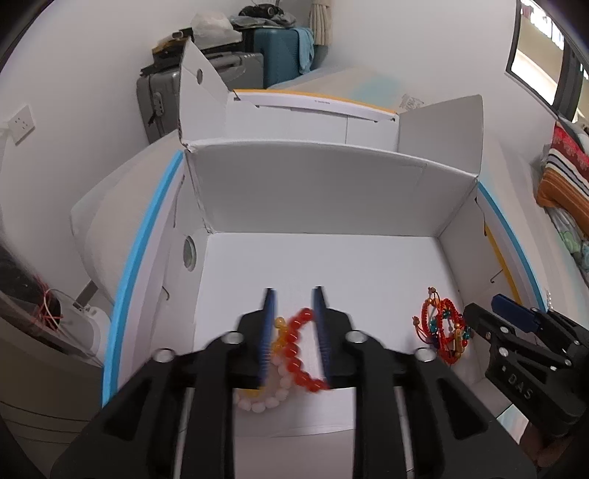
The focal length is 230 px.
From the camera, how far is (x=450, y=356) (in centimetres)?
18.5

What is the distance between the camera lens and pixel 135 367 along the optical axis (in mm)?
88

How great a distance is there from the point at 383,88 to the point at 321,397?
1128 mm

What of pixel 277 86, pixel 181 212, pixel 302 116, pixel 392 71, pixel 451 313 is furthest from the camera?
pixel 392 71

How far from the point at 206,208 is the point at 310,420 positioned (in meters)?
0.235

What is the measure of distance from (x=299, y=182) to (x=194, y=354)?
0.588ft

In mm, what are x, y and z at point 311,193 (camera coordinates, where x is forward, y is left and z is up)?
(226, -19, 50)

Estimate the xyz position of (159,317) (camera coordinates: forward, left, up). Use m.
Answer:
(0.130, 0.091, -0.052)

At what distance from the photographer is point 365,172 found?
208 millimetres

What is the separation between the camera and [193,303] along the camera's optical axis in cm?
20.4

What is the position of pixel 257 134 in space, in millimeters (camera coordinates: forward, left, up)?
(376, 63, 196)

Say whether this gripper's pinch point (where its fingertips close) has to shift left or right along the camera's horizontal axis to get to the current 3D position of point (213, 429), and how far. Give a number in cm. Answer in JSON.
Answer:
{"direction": "left", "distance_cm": 1.9}

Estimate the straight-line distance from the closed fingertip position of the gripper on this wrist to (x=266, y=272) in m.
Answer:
0.113

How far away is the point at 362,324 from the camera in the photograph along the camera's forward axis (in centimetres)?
21.3

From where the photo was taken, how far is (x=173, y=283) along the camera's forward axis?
160 mm

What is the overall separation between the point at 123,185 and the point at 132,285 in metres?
0.345

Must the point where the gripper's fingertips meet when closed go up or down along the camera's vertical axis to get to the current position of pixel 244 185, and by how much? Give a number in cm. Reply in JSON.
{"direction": "up", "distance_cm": 9.0}

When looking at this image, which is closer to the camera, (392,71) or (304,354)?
(304,354)

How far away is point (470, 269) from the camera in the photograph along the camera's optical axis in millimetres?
224

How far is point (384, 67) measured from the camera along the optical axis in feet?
2.816

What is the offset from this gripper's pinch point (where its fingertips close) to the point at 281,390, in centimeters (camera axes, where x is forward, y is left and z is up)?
(3.4, 1.0, -9.2)

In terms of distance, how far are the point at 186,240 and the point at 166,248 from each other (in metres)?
0.051

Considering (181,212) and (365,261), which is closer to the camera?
(181,212)

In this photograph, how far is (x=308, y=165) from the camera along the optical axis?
7.87 inches

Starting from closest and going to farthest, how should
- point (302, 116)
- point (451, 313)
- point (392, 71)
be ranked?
1. point (451, 313)
2. point (302, 116)
3. point (392, 71)

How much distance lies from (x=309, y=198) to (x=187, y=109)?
0.153 meters
